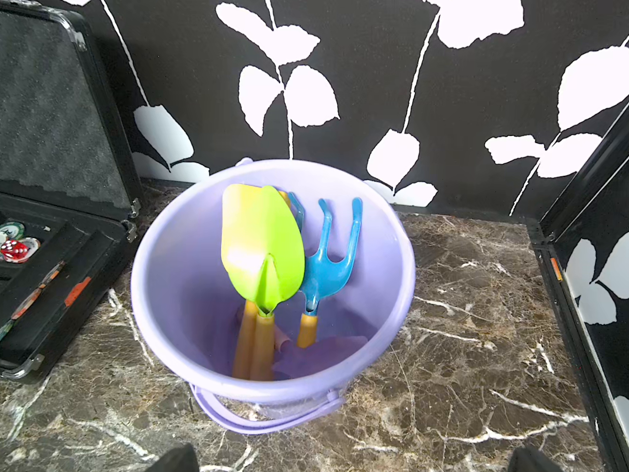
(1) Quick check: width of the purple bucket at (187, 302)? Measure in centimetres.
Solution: 20.6 centimetres.
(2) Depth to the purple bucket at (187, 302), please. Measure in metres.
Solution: 0.279 metres.
